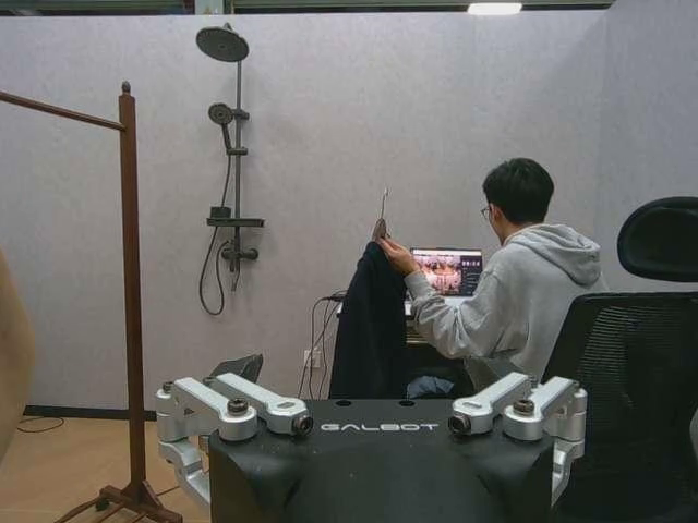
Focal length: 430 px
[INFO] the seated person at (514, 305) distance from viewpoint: 1.10 meters
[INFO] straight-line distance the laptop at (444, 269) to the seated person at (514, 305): 0.91 meters
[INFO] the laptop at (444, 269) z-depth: 2.00 meters
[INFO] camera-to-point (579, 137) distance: 2.11 meters
